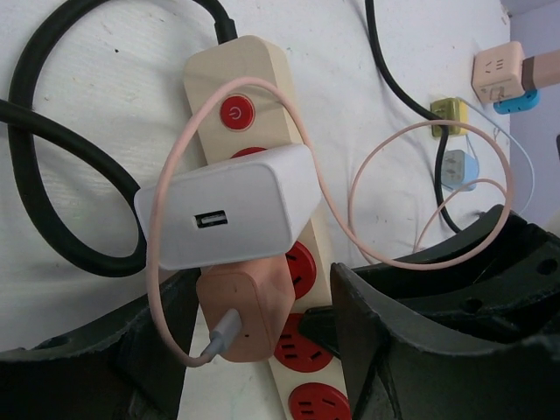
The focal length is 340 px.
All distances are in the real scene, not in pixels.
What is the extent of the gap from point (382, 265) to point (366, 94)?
0.17 metres

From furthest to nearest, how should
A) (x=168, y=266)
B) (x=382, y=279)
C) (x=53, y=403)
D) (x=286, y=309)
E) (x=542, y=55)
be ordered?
(x=542, y=55) → (x=382, y=279) → (x=286, y=309) → (x=168, y=266) → (x=53, y=403)

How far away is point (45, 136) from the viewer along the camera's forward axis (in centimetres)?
12.1

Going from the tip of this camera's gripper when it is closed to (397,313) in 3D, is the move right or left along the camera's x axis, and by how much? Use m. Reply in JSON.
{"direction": "right", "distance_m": 0.038}

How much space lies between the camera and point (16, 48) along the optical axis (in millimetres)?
128

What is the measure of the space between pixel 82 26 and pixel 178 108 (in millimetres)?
50

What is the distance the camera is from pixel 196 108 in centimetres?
15.6

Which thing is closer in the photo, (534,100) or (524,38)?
(534,100)

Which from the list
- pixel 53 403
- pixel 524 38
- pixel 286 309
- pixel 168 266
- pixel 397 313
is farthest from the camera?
pixel 524 38

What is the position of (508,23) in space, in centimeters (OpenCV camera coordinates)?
(42.7, -36.3, 64.6)

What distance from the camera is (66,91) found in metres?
0.14

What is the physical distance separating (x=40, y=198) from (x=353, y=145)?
0.22 m

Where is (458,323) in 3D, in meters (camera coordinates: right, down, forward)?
(0.073, 0.046, 0.142)

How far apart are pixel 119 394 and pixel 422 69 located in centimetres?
40.6

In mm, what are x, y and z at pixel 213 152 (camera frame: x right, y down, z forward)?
(-34, -29, 163)

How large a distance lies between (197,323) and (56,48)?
13.9 cm

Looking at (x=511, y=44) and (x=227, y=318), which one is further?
(x=511, y=44)

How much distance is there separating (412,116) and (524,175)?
17.55 inches

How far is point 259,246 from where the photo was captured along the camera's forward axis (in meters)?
0.10

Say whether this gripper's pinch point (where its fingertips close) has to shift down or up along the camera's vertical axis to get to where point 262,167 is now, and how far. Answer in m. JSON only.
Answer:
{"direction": "up", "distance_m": 0.037}

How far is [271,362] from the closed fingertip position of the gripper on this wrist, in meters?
0.07

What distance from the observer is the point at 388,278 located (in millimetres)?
193

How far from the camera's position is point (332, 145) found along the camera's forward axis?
0.852 ft

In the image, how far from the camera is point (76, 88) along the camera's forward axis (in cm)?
14.1

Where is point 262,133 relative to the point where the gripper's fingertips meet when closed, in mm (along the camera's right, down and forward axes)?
(-2, -60, 6)

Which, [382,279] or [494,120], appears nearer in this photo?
[382,279]

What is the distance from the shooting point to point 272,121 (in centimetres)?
15.1
